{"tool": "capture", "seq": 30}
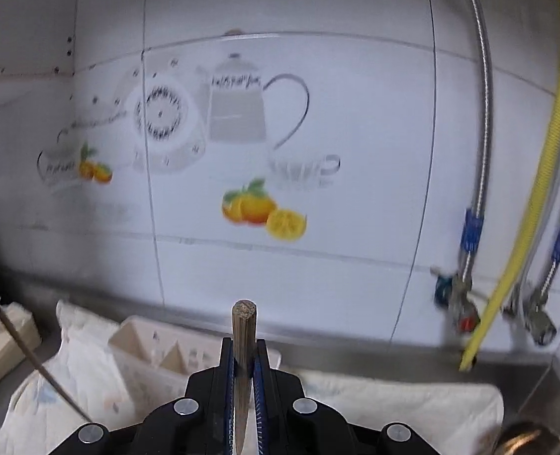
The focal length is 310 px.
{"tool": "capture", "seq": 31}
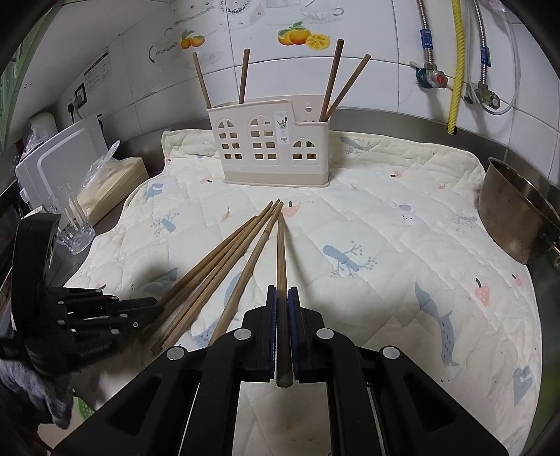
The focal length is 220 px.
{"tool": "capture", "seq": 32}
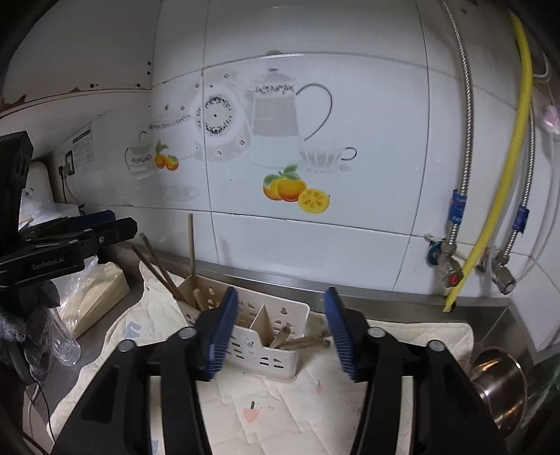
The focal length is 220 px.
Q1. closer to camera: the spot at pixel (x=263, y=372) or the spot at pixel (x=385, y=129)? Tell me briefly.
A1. The spot at pixel (x=385, y=129), I think.

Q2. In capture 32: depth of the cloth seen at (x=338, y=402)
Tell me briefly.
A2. It's 25.8 cm away.

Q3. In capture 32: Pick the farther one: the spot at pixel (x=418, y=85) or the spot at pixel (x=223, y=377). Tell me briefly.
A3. The spot at pixel (x=223, y=377) lies farther out.

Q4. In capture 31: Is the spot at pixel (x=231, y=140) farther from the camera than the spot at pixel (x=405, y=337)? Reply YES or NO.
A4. YES

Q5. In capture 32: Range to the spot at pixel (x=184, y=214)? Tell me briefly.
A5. Around 38.4 cm.

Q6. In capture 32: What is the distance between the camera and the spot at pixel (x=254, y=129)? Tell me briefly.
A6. Looks like 27.8 cm.

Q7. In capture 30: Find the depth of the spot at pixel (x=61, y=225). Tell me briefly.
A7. About 41.4 cm from the camera.

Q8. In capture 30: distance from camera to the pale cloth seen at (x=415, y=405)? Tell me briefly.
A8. 34.7 cm or so.

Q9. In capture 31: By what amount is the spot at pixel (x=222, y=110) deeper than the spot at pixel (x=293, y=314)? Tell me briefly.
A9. Depth difference is 18.8 cm.

